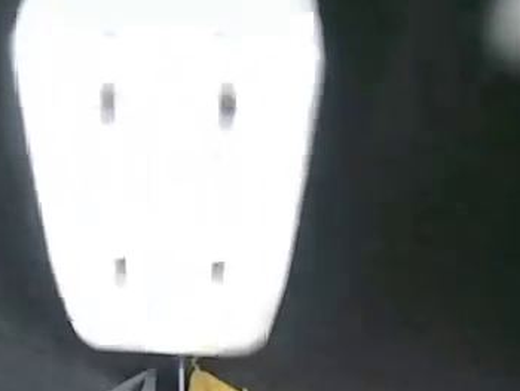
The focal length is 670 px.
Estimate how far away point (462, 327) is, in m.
0.120
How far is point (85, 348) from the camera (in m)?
0.113
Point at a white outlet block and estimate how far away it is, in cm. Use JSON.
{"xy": [170, 60], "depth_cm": 6.7}
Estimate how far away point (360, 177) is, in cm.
10.1
